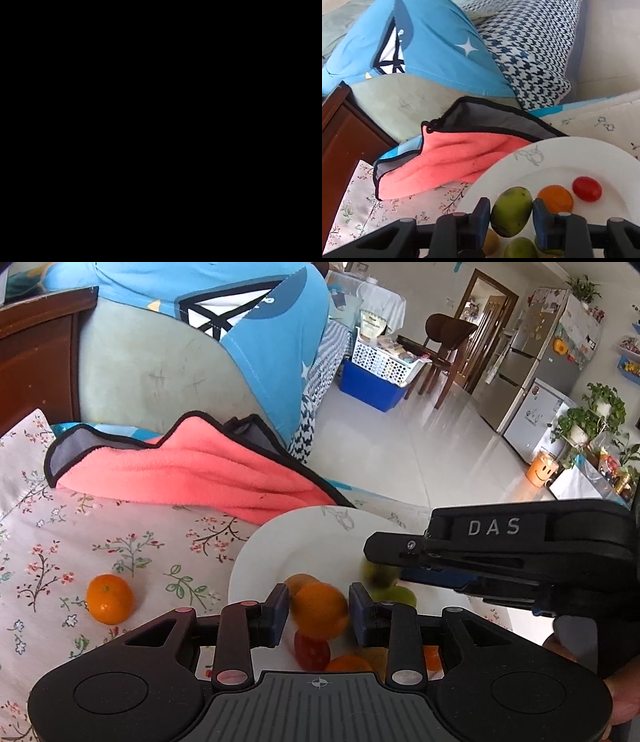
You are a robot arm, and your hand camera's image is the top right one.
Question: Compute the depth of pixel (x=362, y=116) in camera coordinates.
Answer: ~48.5 cm

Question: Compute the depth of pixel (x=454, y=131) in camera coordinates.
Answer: ~30.0 cm

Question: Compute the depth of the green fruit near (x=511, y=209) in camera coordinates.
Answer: ~11.8 cm

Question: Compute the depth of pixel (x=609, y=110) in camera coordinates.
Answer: ~23.5 cm

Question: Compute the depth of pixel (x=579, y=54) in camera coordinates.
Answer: ~70.3 cm

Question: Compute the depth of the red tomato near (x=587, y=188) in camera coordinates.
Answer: ~17.3 cm

